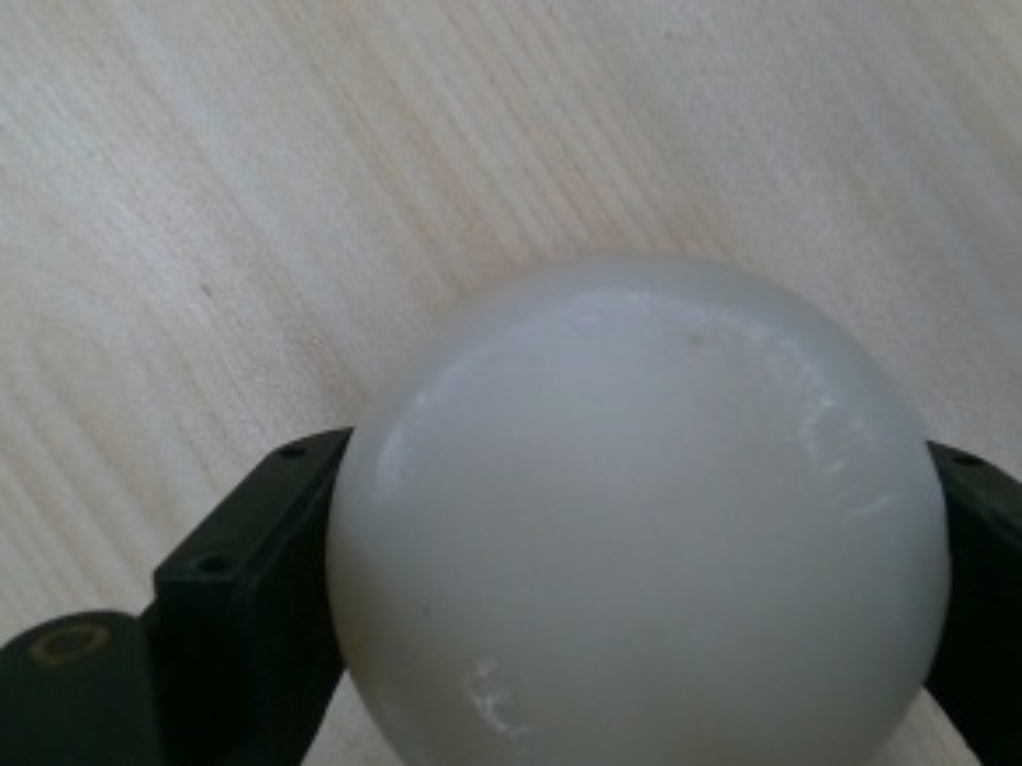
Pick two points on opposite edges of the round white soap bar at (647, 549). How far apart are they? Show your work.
Real size: about 6.1 cm
Endpoints: (330, 549), (943, 549)
Size in the image = 943 - 330 = 613 px
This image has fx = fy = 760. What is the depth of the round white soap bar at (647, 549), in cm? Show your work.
Depth = focal length * real size / size in the image = 760 * 6.1 / 613 = 7.6 cm
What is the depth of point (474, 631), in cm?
7.1
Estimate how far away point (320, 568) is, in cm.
8.0
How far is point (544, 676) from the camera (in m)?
0.071
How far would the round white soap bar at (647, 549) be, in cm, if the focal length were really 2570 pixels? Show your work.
Depth = focal length * real size / size in the image = 2570 * 6.1 / 613 = 25.6 cm
